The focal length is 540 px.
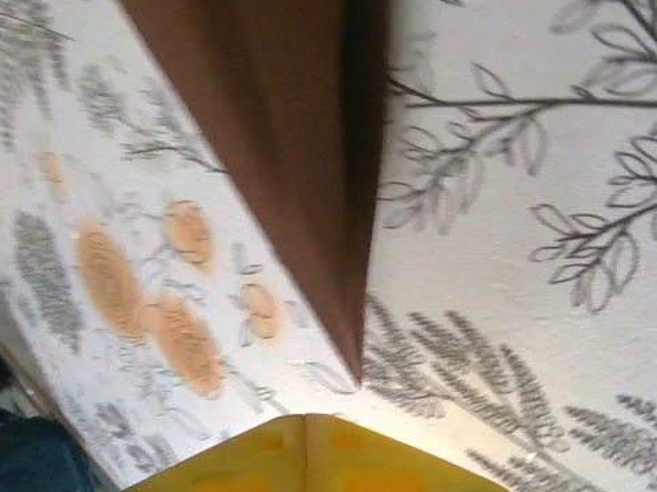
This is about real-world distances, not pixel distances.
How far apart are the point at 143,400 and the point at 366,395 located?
0.110 m

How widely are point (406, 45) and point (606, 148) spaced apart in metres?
0.030

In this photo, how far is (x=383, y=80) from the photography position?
0.080m

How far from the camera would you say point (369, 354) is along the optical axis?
10.2 cm

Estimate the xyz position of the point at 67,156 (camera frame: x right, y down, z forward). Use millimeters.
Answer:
(-81, -28, 160)

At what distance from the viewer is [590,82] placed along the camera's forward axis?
6.3cm

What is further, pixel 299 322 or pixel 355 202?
pixel 299 322

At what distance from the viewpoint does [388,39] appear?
3.03 inches

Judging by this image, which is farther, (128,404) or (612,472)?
(128,404)

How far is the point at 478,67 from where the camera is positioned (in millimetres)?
70

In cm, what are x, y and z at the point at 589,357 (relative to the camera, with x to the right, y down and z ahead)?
(3.5, 1.5, 7.4)

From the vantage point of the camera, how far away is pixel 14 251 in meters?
0.228

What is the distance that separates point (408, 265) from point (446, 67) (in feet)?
0.104

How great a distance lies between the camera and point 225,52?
92 mm

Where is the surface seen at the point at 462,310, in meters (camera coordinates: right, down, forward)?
(0.021, 0.010, 0.085)

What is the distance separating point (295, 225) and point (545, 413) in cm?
5.0

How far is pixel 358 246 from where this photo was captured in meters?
0.094

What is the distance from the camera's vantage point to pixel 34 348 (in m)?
0.257

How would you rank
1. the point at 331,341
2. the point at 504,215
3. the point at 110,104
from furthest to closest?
the point at 110,104 → the point at 331,341 → the point at 504,215

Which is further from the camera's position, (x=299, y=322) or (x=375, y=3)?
(x=299, y=322)

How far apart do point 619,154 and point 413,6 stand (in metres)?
0.033

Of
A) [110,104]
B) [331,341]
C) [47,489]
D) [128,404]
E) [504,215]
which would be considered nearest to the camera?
[504,215]
